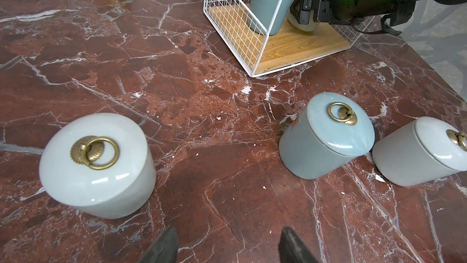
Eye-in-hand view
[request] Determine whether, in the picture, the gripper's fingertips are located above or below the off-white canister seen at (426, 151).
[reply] The gripper's fingertips appear below the off-white canister seen at (426, 151) in the picture.
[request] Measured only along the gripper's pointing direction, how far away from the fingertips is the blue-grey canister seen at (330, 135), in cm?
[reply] Roughly 11.1 cm.
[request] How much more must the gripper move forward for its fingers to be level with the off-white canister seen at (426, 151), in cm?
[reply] 13.6 cm from the fingertips.
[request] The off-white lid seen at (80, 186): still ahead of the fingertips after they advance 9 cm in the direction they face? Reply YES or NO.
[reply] NO
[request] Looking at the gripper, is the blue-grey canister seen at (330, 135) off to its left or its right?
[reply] Right.
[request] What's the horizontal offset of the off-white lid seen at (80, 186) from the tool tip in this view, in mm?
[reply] 104 mm left, more or less.
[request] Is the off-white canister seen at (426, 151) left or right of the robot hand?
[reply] For the off-white canister seen at (426, 151), it's right.
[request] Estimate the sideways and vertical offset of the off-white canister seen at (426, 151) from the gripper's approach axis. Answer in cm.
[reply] Move the gripper 25.1 cm right and 4.0 cm down.
